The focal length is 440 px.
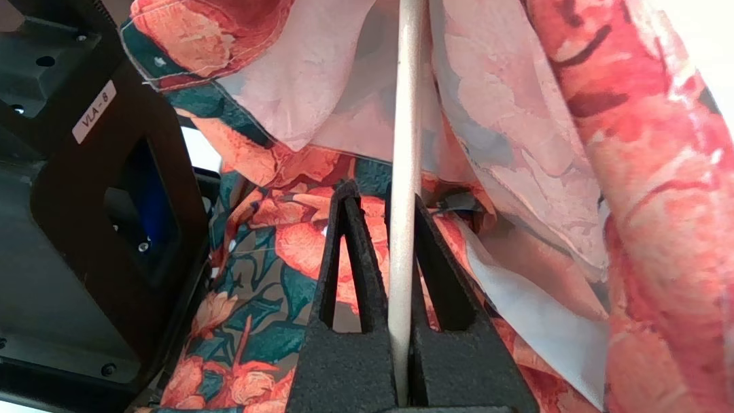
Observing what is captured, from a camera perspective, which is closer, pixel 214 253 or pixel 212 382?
pixel 212 382

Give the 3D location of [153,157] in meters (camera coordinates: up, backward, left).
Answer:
(0.035, -0.311, 0.155)

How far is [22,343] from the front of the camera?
0.35 m

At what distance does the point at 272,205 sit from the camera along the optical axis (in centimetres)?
39.4

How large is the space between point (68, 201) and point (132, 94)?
0.08 meters

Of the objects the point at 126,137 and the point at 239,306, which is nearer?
the point at 126,137

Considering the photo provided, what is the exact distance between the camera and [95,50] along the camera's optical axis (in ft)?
0.77

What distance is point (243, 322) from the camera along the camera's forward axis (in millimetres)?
346

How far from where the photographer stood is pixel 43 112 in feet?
0.66

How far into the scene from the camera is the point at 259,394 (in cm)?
30.4

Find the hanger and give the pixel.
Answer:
(407,103)

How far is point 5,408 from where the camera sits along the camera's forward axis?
321mm

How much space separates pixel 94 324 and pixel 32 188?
14.4 centimetres

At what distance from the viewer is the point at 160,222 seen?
384 millimetres

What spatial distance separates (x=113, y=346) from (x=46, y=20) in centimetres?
23.4

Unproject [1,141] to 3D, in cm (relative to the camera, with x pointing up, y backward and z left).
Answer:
(2.9, -19.1, 16.7)

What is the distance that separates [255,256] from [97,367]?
158 millimetres

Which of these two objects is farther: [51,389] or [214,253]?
[214,253]
